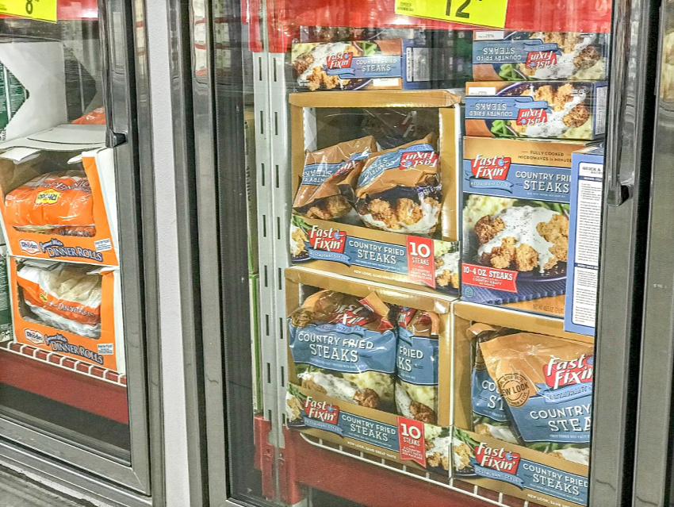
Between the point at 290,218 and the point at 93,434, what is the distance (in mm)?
785

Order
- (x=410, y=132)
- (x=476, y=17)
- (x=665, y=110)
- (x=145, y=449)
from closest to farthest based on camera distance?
(x=665, y=110)
(x=476, y=17)
(x=410, y=132)
(x=145, y=449)

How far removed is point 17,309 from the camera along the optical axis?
6.22 feet

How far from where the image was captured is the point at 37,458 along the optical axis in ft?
5.98

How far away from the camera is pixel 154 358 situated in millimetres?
1562

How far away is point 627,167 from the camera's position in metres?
1.00

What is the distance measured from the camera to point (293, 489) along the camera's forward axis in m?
1.55

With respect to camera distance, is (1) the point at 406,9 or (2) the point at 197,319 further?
(2) the point at 197,319

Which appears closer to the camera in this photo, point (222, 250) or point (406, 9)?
point (406, 9)

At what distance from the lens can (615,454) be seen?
109 centimetres

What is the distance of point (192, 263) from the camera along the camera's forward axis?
1.49m

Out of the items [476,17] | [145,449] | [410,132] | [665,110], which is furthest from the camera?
[145,449]

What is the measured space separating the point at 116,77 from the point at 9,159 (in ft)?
1.69

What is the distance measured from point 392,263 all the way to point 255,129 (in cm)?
37

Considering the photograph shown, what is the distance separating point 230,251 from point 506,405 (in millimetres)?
605

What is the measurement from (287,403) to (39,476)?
2.49 feet

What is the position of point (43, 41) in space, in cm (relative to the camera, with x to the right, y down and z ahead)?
(-69, -50, 173)

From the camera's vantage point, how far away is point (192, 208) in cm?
147

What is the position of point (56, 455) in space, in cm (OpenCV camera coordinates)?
(-68, 49, 179)

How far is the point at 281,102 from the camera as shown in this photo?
1403 mm

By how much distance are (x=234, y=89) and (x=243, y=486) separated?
82cm

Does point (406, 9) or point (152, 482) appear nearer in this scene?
point (406, 9)

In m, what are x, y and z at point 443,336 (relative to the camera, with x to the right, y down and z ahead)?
(0.19, 0.15, 1.33)
